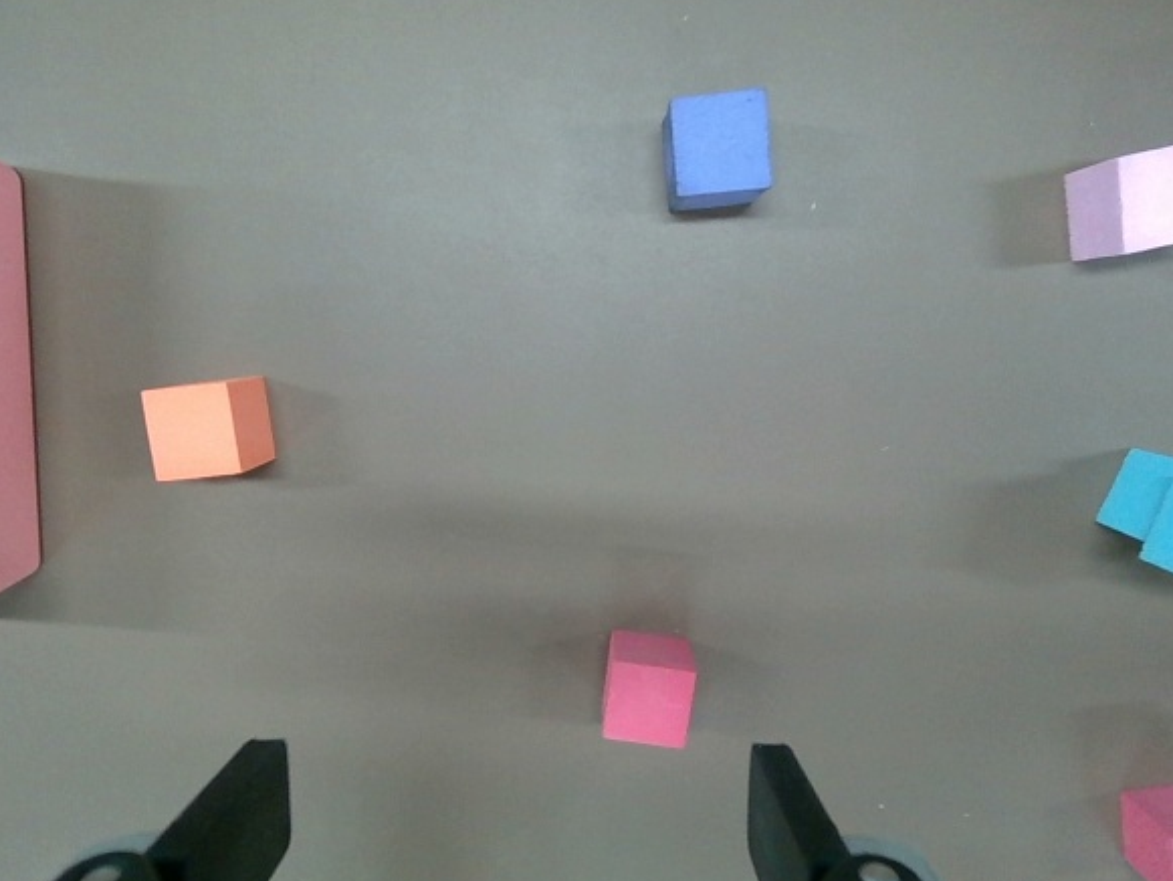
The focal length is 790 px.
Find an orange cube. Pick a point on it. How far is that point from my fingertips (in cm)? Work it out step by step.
Where the fingertips would meet: pixel (522, 761), depth ≈ 16.4 cm
Orange cube: pixel (208, 427), depth ≈ 52.0 cm
Forward = object depth − fingertip depth = 52.0 − 16.4 = 35.6 cm
Right of the fingertips ≈ -23.2 cm
Down from the fingertips ≈ -8.7 cm
Distance = √(forward² + right² + down²) = √(35.6² + (-23.2)² + (-8.7)²) = 43.4 cm
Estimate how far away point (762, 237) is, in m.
0.543
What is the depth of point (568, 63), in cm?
52.9
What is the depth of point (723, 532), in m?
0.582
